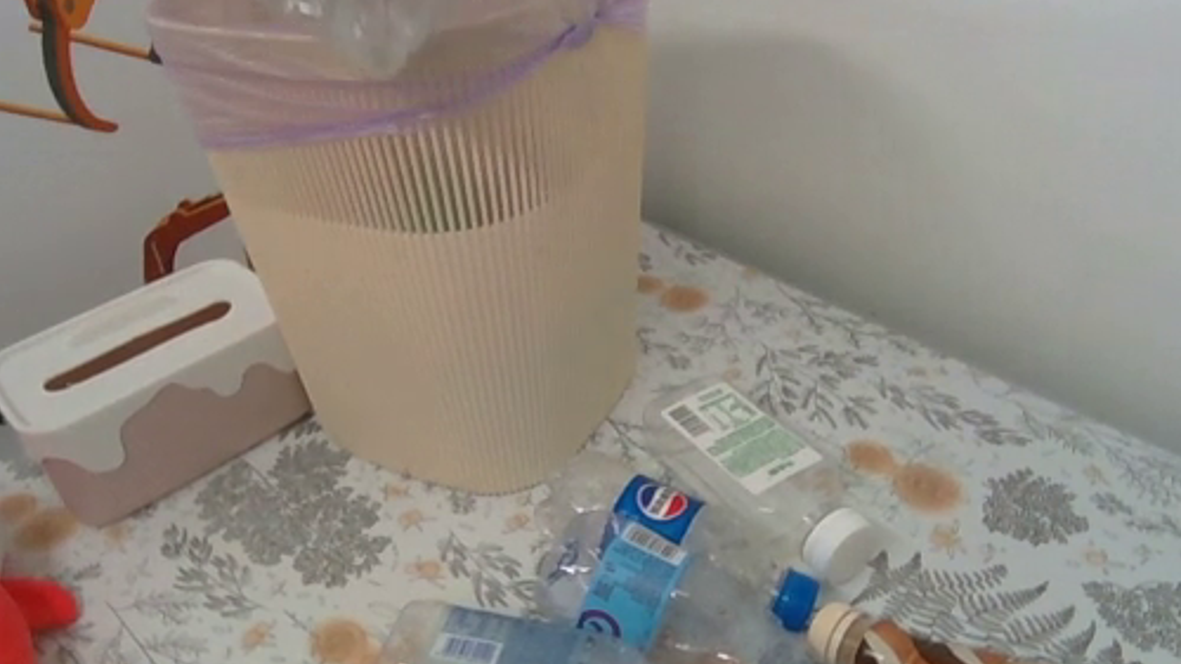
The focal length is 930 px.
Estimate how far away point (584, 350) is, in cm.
58.3
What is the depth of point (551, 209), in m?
0.500
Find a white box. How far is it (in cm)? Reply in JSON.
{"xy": [145, 383], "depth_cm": 58.5}
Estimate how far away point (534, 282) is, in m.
0.519
